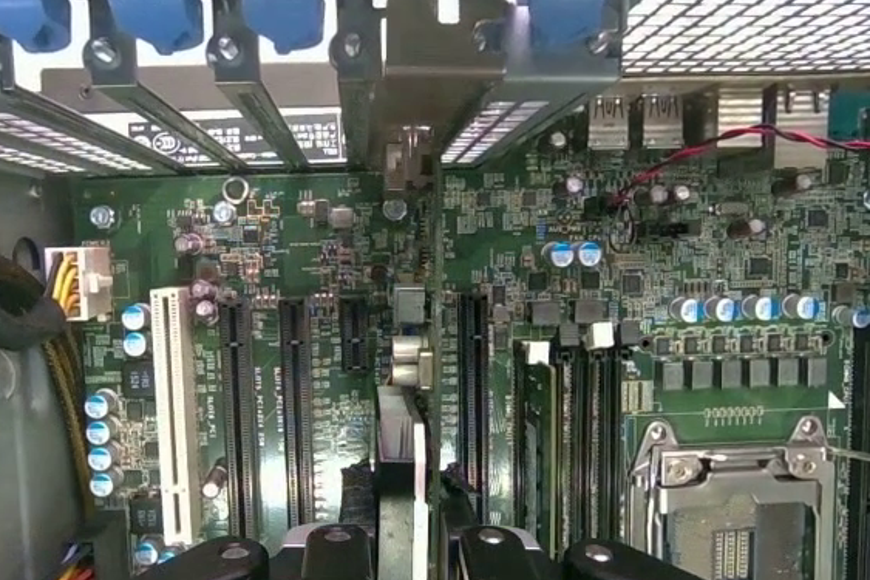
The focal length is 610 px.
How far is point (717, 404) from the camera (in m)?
0.217
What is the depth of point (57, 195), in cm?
20.6
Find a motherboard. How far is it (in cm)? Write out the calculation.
Pixel: (631, 376)
Opposite edges: (86, 354), (853, 394)
Size in the image = √((853 - 86)² + (394 - 354)²) = 768 px
Physical size ≈ 27.4 cm
Depth = focal length · physical size / size in the image = 610 · 27.4 / 768 = 21.8 cm
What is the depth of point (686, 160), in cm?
20.8
